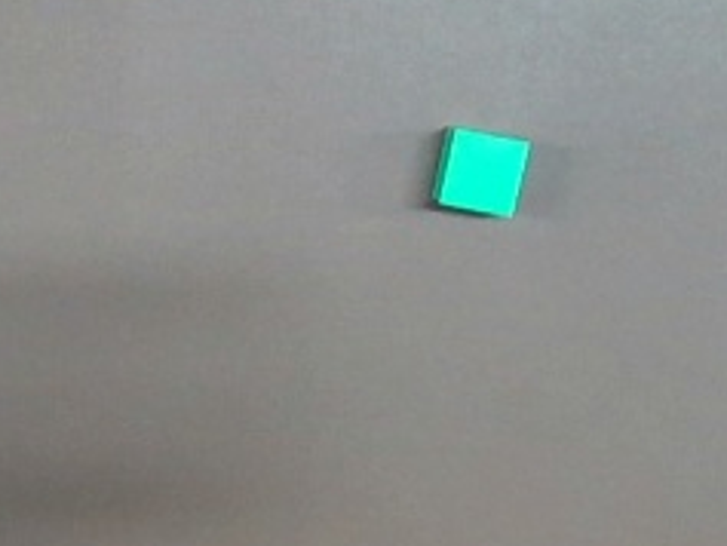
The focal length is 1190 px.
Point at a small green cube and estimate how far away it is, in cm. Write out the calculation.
Position in the image: (480, 170)
Endpoints: (473, 213), (488, 131)
Size in the image = √((488 - 473)² + (213 - 131)²) = 83 px
Actual size ≈ 3.8 cm
Distance from the camera = focal length · actual size / size in the image = 1190 · 3.8 / 83 = 54.5 cm
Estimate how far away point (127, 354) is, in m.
0.614
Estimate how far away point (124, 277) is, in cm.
60.2
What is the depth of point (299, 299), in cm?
60.0
